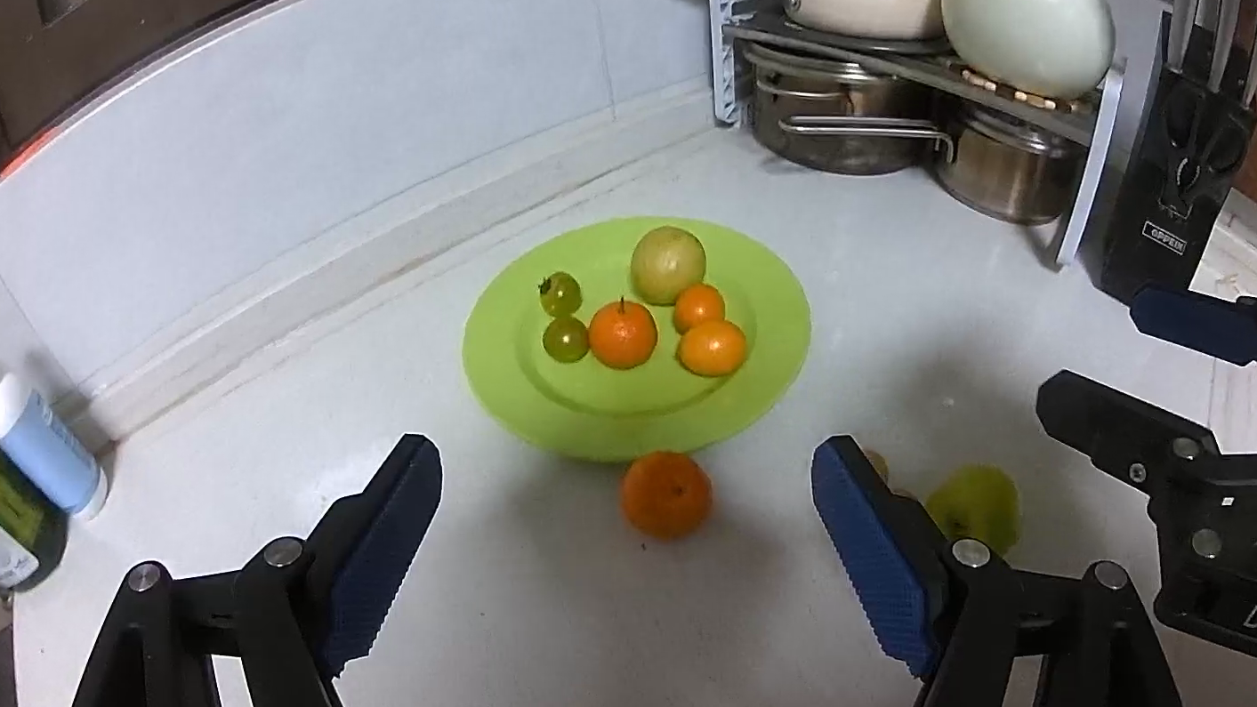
> In the camera image, the green apple is absent from which side of the pale round fruit near (669, 266): right or left?
(A) right (B) left
(B)
> If a point cloud filter discards everything nearer than a cutoff distance, which of the loose orange near (666, 494) or the pale round fruit near (669, 266) could survive while the other is cut?
(A) the loose orange (B) the pale round fruit
(B)
> If a robot told to pick up whichever of the green apple or the loose orange near (666, 494) is on the left grabbed the wrong one, which did it grab?
(A) the loose orange (B) the green apple
(B)
